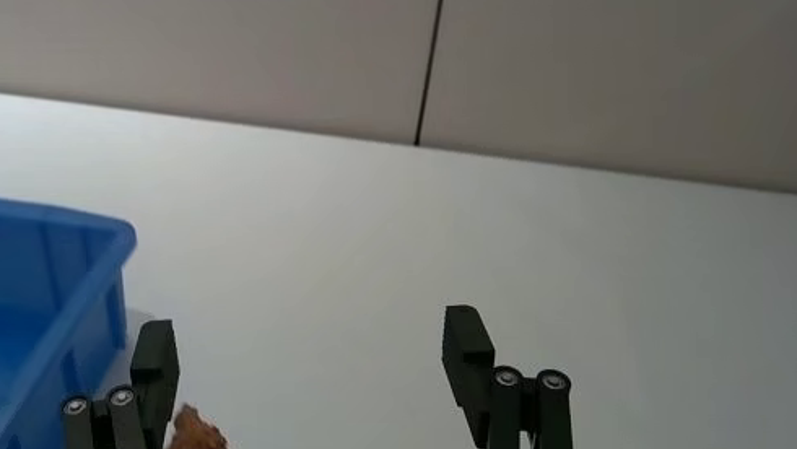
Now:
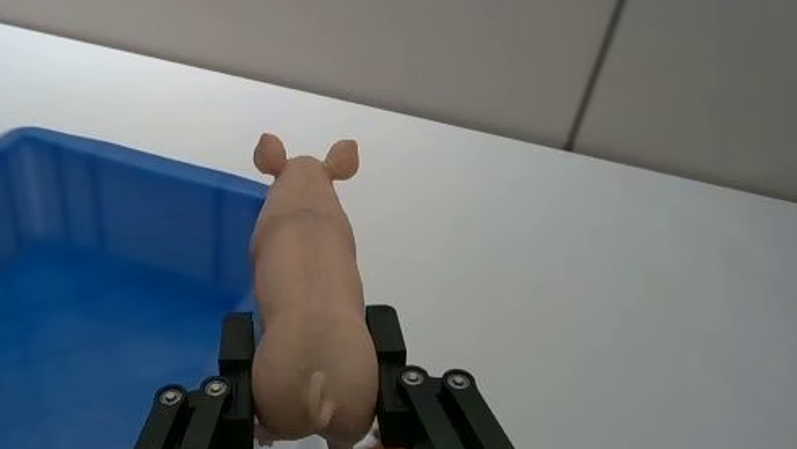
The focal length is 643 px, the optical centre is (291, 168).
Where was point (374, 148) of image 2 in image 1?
[220, 163]
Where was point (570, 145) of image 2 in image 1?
[417, 139]
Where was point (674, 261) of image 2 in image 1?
[499, 238]
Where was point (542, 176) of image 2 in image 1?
[385, 173]
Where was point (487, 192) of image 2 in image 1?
[332, 194]
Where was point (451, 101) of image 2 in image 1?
[301, 110]
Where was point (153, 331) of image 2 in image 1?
out of view
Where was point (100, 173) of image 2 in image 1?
out of view
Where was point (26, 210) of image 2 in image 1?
out of view
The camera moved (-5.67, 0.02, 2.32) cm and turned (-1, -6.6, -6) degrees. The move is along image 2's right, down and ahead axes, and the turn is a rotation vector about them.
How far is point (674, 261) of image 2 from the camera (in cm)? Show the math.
Match in image 1: (499, 238)
Lens distortion: small
With the camera's turn undone = (499, 238) rotated by (1, 6.6, 6) degrees = (575, 256)
Disparity in x = 575 − 674 = -99 px
Pixels from centre = 575 − 291 = 284 px
Depth = (focal length × move right − pixels from centre × move ahead) ÷ disparity = (643 × (-5.67) − 284 × 2.32) ÷ (-99) = (-3645.81 − 658.88) ÷ (-99) = -4304.69 ÷ (-99) = 43.5 cm
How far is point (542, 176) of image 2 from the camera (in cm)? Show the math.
Match in image 1: (385, 173)
Lens distortion: small
With the camera's turn undone = (385, 173) rotated by (1, 6.6, 6) degrees = (462, 176)
Disparity in x = 462 − 542 = -80 px
Pixels from centre = 462 − 291 = 171 px
Depth = (focal length × move right − pixels from centre × move ahead) ÷ disparity = (643 × (-5.67) − 171 × 2.32) ÷ (-80) = (-3645.81 − 396.72) ÷ (-80) = -4042.53 ÷ (-80) = 50.5 cm
